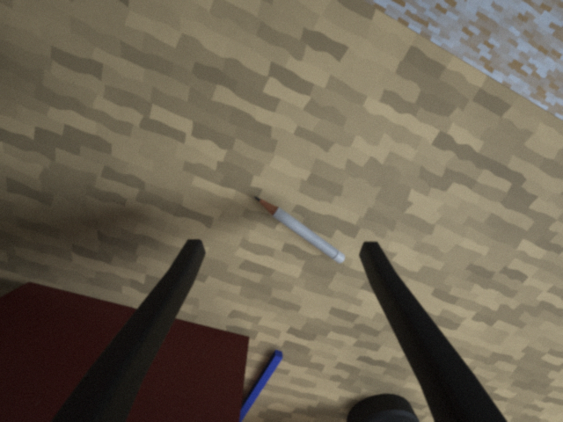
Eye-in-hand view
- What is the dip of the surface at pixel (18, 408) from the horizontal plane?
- 90°
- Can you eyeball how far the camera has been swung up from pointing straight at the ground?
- 17°
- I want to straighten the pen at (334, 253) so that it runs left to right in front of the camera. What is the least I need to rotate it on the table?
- 38°
